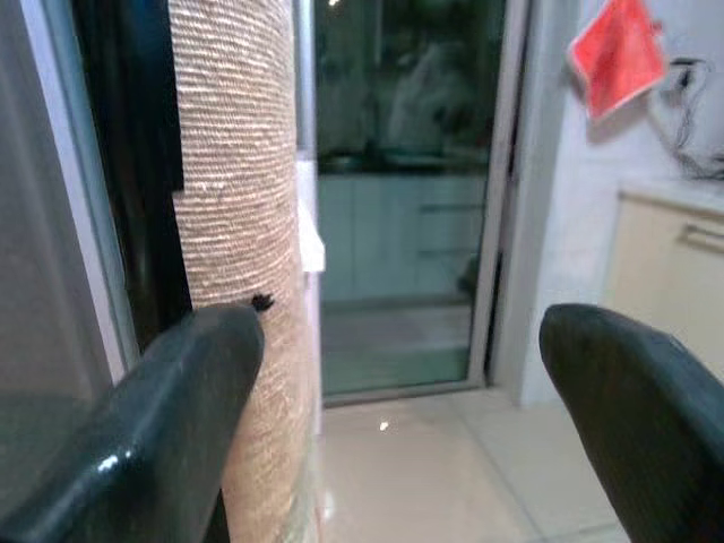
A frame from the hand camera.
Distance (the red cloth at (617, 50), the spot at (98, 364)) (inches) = 49.9
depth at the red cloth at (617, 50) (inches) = 41.7
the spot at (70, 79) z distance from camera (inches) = 3.3
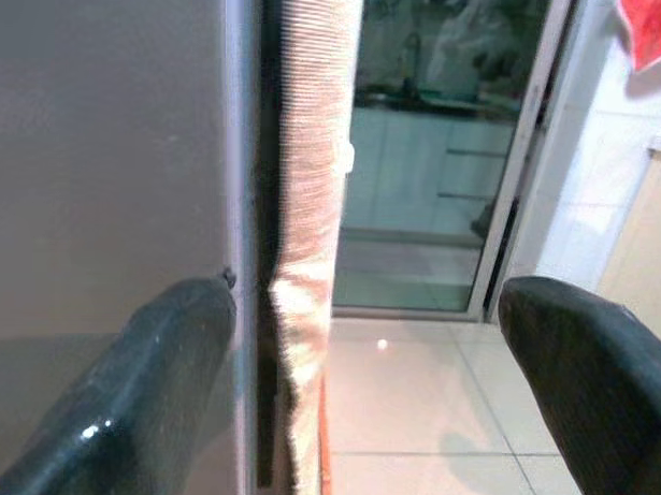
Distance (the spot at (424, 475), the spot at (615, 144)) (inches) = 38.8
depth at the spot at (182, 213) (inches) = 7.0
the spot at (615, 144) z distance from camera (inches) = 46.5
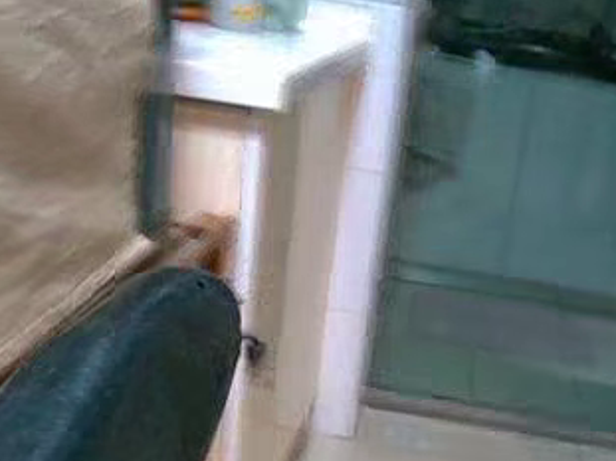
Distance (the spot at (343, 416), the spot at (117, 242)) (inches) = 33.2
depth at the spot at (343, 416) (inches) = 54.9
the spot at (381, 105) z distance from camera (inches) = 48.9
